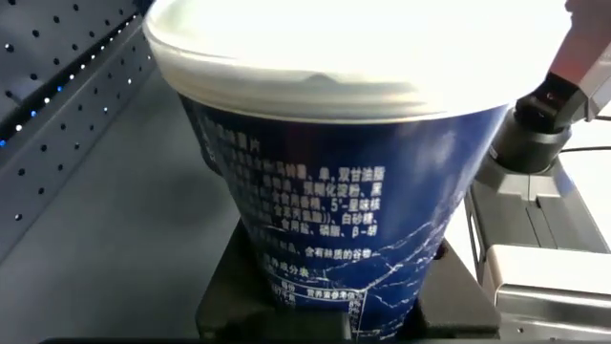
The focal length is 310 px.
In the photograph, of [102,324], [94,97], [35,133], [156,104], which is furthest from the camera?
[156,104]

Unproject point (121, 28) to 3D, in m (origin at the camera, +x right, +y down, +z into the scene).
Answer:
(-0.208, -0.172, 0.354)

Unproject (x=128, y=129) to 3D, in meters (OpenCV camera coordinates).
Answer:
(-0.190, -0.053, 0.336)

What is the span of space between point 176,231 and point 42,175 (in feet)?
0.404

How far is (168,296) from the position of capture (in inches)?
8.96

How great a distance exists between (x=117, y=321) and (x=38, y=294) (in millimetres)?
63

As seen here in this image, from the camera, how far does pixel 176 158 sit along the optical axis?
31.4 centimetres

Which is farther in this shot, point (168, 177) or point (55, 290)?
point (168, 177)

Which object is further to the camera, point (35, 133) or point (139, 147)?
point (139, 147)

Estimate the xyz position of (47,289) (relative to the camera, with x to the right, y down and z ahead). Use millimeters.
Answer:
(-185, 79, 226)

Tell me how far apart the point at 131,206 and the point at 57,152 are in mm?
82

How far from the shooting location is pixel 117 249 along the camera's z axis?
24.9 cm

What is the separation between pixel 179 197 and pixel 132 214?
1.61 inches

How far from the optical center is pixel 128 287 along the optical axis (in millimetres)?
231

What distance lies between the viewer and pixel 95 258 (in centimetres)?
24.3

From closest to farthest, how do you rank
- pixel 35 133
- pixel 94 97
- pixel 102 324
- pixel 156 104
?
pixel 102 324, pixel 35 133, pixel 94 97, pixel 156 104

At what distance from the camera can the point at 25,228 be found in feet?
0.818

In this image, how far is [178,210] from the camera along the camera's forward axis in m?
0.275

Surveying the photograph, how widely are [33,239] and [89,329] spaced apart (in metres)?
0.096

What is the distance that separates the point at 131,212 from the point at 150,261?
5.4 cm

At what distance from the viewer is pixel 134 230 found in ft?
0.854

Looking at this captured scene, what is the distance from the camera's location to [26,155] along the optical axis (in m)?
0.251

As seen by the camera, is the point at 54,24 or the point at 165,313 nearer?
the point at 165,313
